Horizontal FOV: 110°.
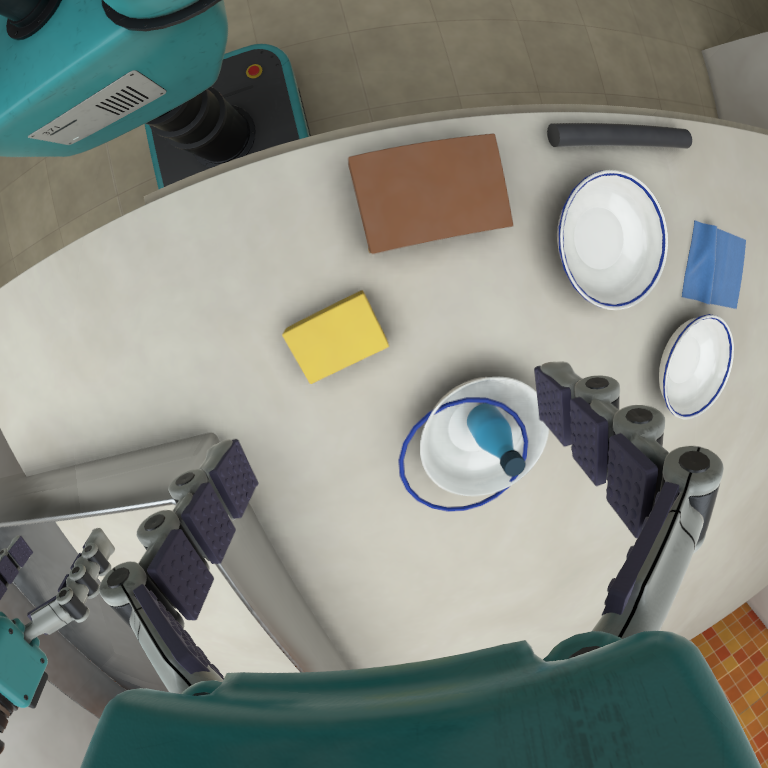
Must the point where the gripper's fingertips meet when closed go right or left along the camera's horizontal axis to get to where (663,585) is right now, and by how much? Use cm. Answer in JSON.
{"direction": "right", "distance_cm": 4.8}

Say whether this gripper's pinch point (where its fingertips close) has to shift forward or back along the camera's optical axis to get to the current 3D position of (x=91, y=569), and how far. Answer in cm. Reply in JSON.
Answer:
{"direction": "forward", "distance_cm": 6.9}

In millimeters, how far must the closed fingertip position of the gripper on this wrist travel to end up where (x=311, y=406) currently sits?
452

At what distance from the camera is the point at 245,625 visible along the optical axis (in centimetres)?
78.7

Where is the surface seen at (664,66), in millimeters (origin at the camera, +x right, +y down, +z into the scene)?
(1249, -1414, 1048)

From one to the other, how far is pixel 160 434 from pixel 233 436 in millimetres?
131

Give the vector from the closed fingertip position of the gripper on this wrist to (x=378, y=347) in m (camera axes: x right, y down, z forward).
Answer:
(-0.009, -0.066, 0.376)

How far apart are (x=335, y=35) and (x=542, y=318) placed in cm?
125.2

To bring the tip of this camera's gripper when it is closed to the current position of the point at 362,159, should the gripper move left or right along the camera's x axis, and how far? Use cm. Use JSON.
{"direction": "left", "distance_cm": 2.6}

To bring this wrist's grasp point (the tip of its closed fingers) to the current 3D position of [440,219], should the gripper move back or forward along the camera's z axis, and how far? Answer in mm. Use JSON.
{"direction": "forward", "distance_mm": 289}

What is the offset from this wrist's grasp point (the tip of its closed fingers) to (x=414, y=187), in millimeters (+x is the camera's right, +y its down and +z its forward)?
(34, -244, 272)

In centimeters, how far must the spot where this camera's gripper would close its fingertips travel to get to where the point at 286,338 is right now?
39.0

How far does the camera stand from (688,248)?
1.763 ft

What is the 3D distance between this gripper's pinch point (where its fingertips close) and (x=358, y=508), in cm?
55.8

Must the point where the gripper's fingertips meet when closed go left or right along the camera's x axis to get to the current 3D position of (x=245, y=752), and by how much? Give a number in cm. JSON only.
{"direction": "left", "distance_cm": 1.7}

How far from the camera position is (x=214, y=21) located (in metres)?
0.29

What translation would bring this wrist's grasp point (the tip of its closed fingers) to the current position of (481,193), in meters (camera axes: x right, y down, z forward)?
(0.115, -0.244, 0.280)

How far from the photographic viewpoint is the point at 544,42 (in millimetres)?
1032

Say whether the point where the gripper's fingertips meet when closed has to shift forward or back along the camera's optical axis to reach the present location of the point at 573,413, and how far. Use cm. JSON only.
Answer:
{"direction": "back", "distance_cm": 3.8}

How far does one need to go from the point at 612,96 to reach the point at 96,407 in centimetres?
193.3
